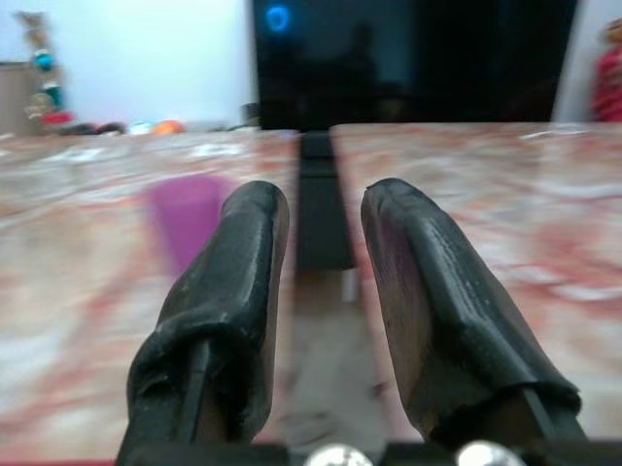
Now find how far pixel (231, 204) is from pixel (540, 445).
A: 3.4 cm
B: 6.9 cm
B
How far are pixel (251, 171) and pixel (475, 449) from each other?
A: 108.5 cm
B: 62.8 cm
B
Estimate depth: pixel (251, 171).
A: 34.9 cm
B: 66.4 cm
B
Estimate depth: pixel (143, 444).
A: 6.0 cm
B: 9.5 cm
A
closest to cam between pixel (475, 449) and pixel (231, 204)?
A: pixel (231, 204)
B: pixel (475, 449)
B
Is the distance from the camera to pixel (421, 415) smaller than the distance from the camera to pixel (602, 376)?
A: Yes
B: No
A
